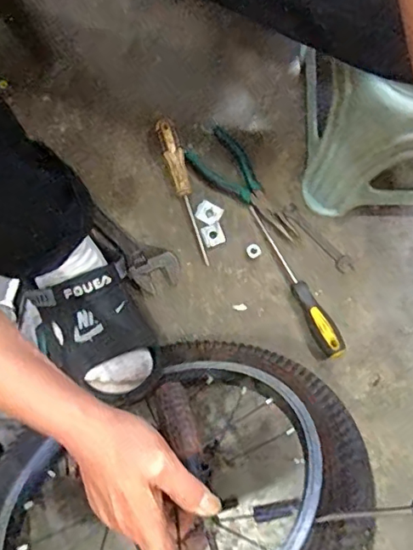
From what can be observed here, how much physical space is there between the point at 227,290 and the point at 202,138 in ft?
0.722

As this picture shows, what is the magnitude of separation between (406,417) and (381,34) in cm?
45.3

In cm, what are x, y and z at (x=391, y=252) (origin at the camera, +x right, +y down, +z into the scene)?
(24.8, -3.1, 70.0)

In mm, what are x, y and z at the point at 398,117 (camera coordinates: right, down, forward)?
(194, -159, 520)

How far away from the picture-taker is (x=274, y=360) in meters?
0.608

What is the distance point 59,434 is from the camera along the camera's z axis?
424 mm

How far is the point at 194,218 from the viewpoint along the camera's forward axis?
716mm

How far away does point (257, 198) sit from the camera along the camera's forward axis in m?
0.709

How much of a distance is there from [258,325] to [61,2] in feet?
1.859

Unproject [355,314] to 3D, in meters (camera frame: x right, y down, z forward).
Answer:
(0.195, 0.051, 0.688)

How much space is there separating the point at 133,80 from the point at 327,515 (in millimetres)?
653

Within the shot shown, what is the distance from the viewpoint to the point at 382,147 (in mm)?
552

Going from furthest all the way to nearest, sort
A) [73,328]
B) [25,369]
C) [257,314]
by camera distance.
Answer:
1. [257,314]
2. [73,328]
3. [25,369]

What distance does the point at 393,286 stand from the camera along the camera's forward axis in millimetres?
693

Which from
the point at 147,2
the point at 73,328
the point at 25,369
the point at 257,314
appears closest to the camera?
the point at 25,369

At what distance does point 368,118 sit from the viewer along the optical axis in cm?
53.3

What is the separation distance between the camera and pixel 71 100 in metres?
0.764

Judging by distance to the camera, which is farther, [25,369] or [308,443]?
[308,443]

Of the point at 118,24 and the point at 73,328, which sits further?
the point at 118,24

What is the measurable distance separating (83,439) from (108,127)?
480mm

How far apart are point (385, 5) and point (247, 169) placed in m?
0.292

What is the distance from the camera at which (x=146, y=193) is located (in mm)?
732

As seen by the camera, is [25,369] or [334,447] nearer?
[25,369]
